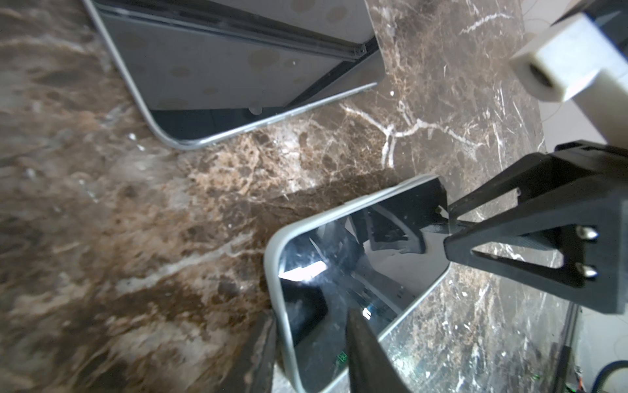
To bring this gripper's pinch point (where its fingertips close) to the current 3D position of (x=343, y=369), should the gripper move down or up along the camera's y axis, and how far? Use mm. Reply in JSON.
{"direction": "down", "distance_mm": 26}

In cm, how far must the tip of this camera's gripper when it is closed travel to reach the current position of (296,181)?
6.2

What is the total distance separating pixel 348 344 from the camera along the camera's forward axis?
88 mm

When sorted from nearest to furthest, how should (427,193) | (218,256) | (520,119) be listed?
(218,256), (427,193), (520,119)

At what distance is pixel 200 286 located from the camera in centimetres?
8.5

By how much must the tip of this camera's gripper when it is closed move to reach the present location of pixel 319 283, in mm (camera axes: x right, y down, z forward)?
(5, -13, 9)

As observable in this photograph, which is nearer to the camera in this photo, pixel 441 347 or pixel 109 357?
pixel 109 357

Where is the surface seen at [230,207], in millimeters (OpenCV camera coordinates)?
(-34, 4, 94)

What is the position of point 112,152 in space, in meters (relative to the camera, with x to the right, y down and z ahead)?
(-0.067, -0.014, 0.074)

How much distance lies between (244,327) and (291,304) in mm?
22

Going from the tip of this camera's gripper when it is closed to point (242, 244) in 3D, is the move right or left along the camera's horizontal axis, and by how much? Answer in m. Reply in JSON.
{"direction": "left", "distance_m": 0.029}

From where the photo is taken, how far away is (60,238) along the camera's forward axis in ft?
0.21

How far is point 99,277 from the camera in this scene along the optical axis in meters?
0.07

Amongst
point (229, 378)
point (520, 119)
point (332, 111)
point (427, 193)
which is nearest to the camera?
point (229, 378)

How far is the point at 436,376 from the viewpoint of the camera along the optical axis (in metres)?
0.17

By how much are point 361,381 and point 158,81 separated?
0.376 feet

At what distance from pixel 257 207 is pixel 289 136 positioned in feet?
0.12

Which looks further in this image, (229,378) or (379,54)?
(379,54)

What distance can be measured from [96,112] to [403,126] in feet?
0.58

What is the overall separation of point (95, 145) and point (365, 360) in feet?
0.35

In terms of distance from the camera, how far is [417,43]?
0.20 meters

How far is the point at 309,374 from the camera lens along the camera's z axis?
9.6 cm

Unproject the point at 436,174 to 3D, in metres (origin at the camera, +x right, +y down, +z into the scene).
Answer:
(0.111, -0.018, 0.194)

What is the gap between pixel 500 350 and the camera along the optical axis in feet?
0.79

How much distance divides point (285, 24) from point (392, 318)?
16.1 cm

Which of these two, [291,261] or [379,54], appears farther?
[379,54]

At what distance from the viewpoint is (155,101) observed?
7.5 centimetres
